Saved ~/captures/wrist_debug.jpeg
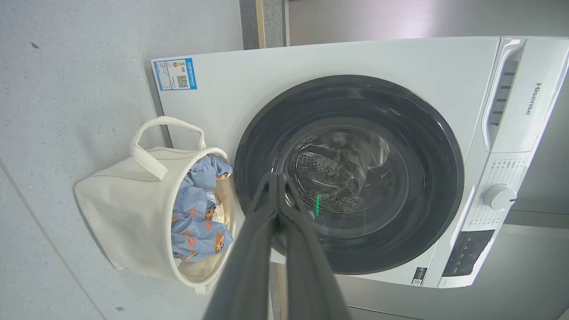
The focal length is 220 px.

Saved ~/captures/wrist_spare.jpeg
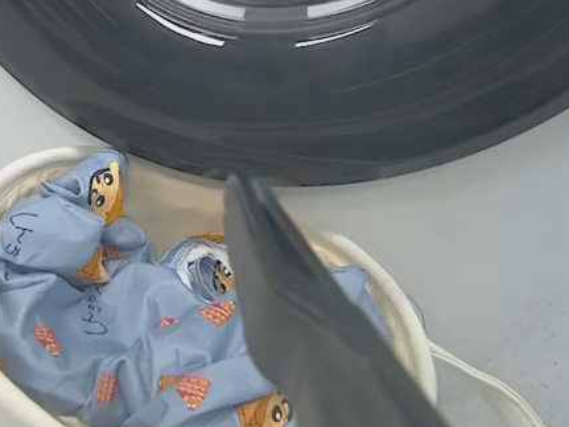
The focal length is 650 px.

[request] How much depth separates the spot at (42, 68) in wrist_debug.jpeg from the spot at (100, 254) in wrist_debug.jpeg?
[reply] 3.9in
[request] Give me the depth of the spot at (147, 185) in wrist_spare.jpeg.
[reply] 19.9in
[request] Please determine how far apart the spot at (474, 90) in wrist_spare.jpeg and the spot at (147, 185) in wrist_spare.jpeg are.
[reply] 9.4in
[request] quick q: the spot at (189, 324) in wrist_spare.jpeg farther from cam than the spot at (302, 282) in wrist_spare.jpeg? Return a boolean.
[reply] true
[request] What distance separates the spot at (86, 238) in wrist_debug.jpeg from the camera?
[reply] 16.0in
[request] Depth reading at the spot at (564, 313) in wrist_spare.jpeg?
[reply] 34.5in
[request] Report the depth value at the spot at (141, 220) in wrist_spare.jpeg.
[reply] 20.3in
